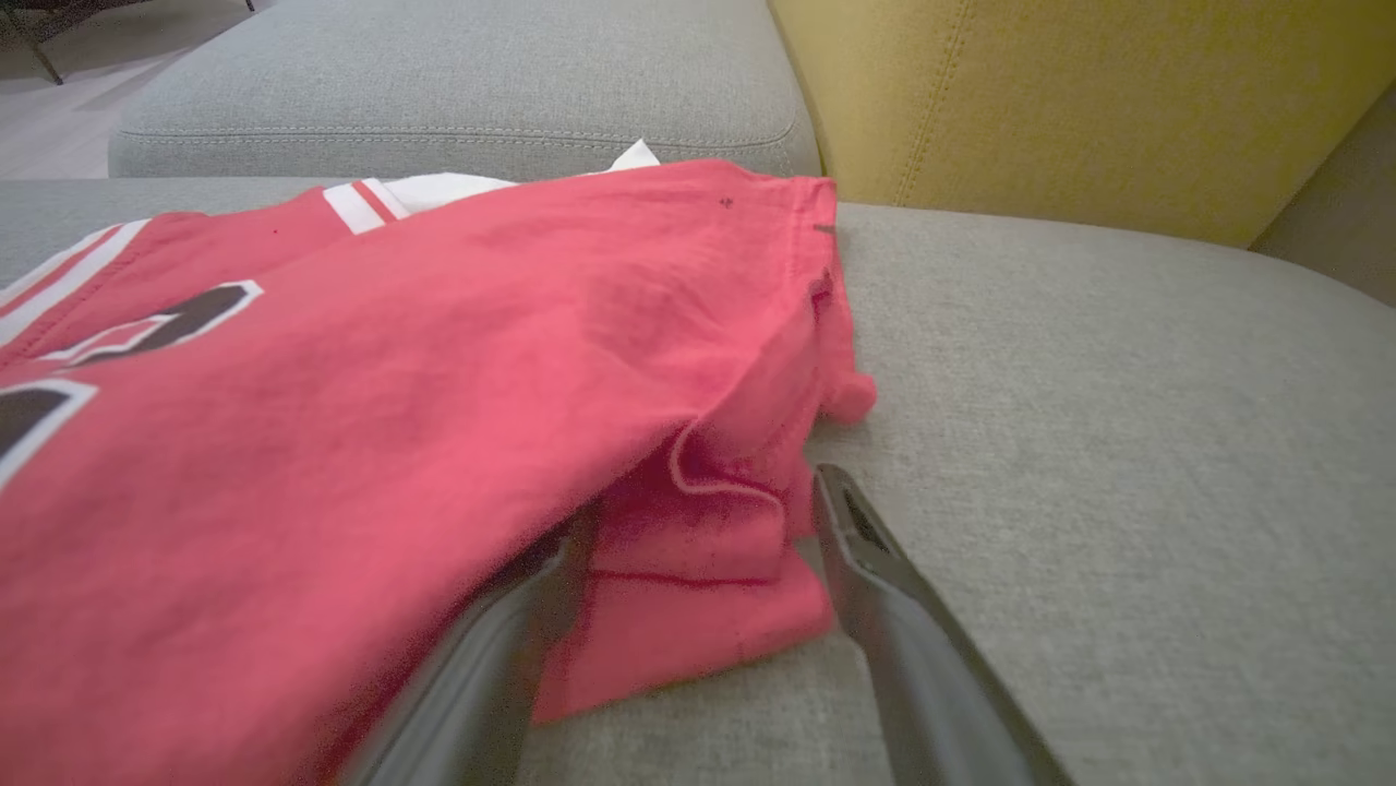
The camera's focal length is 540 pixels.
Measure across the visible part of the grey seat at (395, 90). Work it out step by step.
Real size ≈ 51.4 cm
Edges: (144, 90), (798, 90)
Apparent size = 798 − 144 = 654 px
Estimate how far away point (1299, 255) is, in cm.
35.2
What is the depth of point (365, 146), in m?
0.36
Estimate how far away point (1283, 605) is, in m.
0.12
